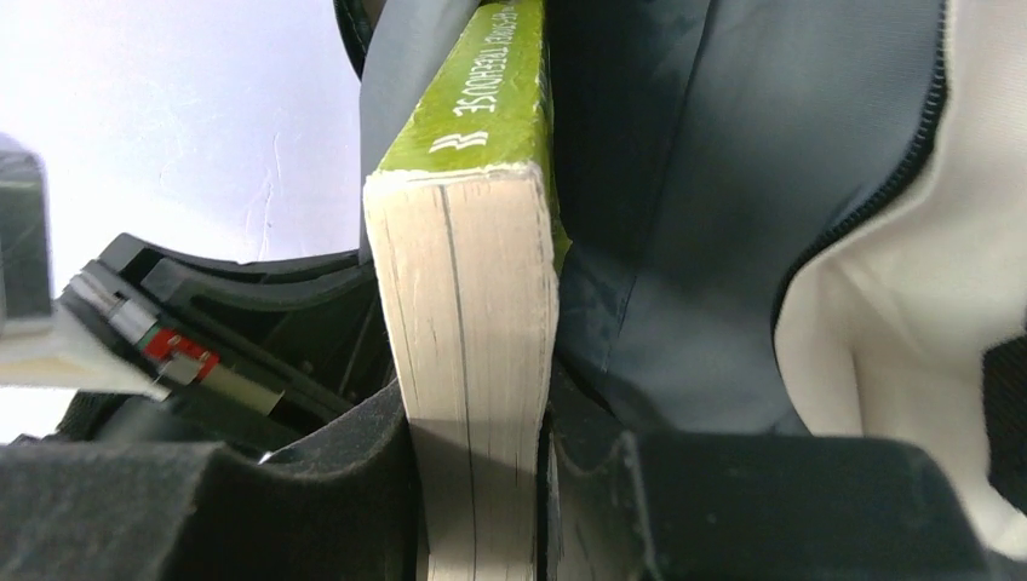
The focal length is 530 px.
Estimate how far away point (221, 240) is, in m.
0.645
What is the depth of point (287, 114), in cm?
66.8
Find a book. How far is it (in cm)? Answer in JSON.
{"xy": [469, 241], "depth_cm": 7.0}
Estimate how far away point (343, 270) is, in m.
0.217
